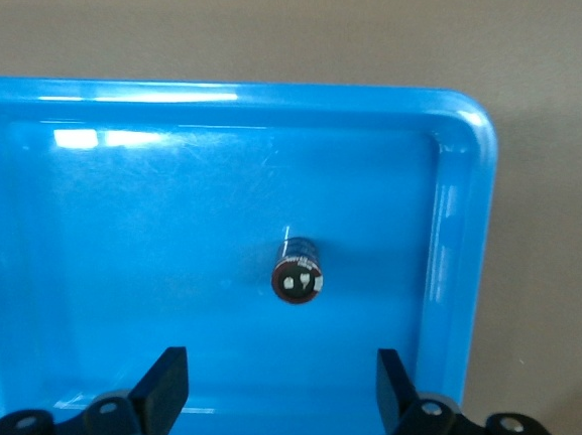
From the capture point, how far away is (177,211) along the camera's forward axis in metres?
0.27

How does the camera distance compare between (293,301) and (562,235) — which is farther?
(562,235)

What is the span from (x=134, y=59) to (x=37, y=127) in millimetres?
78

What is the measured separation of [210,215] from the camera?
0.27 meters

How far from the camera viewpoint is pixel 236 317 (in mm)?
285

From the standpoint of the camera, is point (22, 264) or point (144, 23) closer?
point (144, 23)

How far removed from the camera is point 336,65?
249 mm

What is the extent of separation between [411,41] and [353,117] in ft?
0.21

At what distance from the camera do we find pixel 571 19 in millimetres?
239

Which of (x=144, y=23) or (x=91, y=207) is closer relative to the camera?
(x=144, y=23)

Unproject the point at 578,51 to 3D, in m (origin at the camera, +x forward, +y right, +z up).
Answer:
(0.242, 0.182, 0.105)

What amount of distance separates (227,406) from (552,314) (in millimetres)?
256

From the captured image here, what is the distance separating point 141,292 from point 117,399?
178 millimetres

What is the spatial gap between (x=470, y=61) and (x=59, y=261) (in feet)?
1.01

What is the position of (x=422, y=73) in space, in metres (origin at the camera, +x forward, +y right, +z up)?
(0.248, 0.084, 0.092)

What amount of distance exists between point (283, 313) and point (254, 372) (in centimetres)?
5.3

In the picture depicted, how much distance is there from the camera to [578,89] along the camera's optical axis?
0.25m

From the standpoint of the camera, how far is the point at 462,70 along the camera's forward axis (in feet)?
0.81

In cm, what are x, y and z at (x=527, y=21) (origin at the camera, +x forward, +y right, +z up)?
(24.0, 14.7, 12.2)

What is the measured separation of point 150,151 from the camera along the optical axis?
0.26 m

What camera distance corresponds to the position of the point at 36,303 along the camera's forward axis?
0.940 feet

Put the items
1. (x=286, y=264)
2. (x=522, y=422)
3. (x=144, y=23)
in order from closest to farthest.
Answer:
1. (x=522, y=422)
2. (x=286, y=264)
3. (x=144, y=23)

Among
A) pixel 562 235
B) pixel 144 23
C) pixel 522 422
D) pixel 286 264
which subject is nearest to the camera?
pixel 522 422
